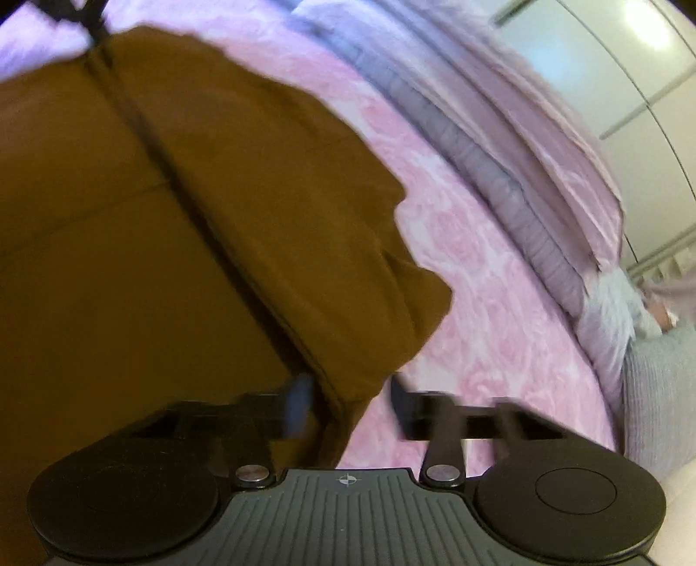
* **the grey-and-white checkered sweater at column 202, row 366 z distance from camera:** No grey-and-white checkered sweater in this image
